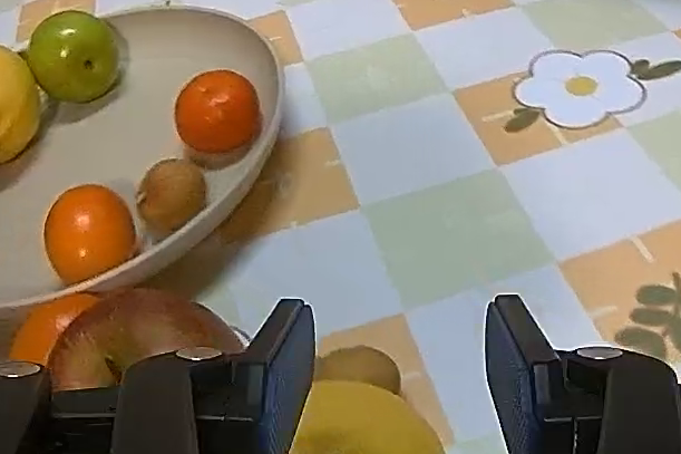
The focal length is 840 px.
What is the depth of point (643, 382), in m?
0.090
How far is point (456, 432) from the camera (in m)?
0.239
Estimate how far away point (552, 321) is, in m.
0.265
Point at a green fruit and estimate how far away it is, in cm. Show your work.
Position in the image: (75, 49)
Endpoints: (73, 10), (73, 102)
Size in pixels = 102 - 10 = 92 px
Actual size ≈ 4.5 cm
Distance from the camera = focal length · actual size / size in pixels = 840 · 4.5 / 92 = 41.1 cm
